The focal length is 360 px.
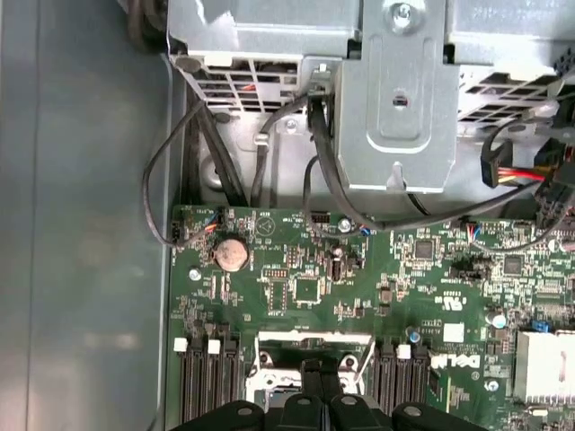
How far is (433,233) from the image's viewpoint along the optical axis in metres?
0.227

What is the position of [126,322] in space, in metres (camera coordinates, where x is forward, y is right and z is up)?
(0.175, -0.079, -0.051)

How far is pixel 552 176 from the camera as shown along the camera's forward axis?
14.8cm

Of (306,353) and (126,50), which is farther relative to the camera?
(306,353)

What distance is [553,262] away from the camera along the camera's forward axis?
0.745 ft

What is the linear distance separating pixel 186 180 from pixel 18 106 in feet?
0.466

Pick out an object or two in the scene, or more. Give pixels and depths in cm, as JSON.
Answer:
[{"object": "metal drive cage", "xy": [395, 100], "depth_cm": 14.4}]

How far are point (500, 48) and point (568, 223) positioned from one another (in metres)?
0.137

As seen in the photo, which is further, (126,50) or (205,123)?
(205,123)

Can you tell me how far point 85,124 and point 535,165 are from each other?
0.209 m

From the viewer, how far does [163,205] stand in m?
0.218

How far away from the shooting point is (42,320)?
11.3 centimetres

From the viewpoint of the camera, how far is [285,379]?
216mm

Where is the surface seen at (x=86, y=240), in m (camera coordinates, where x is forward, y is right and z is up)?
(0.138, -0.078, -0.008)

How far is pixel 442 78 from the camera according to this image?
14.4cm

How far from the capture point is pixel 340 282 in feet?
0.748

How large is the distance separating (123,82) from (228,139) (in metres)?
0.091

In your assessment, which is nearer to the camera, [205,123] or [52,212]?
[52,212]
